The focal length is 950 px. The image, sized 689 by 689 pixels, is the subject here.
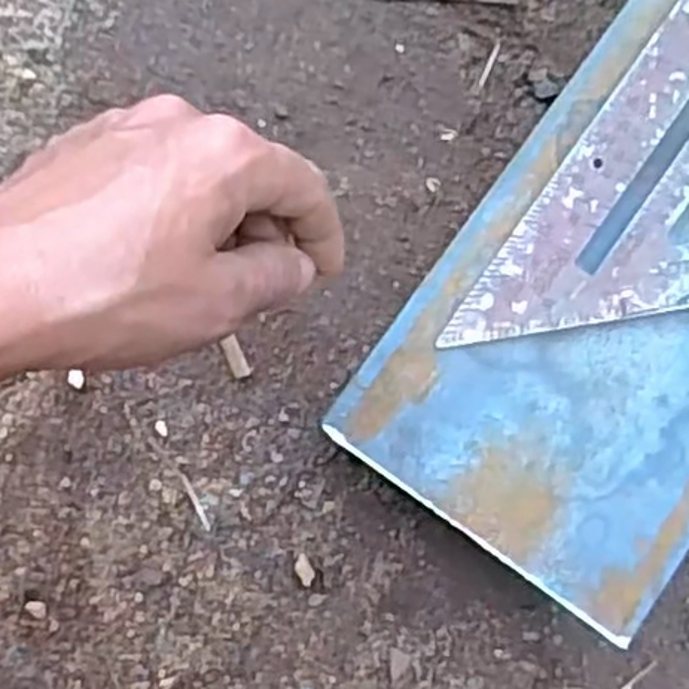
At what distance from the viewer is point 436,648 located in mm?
472

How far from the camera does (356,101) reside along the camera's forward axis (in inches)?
20.23

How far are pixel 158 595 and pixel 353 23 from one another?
12.30 inches

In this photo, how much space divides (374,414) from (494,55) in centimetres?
24.7

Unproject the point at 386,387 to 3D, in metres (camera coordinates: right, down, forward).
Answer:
(0.018, 0.018, 0.396)

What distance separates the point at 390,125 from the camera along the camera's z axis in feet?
1.70

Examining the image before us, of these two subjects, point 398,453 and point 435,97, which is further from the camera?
point 435,97

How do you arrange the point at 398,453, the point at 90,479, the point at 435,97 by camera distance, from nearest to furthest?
the point at 398,453 → the point at 90,479 → the point at 435,97

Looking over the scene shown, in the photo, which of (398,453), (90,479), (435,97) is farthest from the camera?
(435,97)

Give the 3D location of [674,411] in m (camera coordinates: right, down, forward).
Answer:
(0.142, 0.029, 0.402)

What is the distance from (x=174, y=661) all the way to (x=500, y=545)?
0.18 meters

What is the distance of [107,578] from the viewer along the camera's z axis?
18.36 inches

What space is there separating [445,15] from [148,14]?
0.519 feet

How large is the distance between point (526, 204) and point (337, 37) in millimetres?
168

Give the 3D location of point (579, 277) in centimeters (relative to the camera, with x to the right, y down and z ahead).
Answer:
(10.0, -2.8, 40.2)

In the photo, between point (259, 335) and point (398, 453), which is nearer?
point (398, 453)

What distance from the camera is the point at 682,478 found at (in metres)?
0.40

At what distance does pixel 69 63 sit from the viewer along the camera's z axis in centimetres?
49.5

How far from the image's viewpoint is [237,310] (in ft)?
1.00

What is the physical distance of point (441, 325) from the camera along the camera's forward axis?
400 mm

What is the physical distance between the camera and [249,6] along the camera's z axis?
0.51 metres

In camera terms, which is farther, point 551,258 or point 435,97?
point 435,97

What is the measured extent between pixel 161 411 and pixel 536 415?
18.9 centimetres
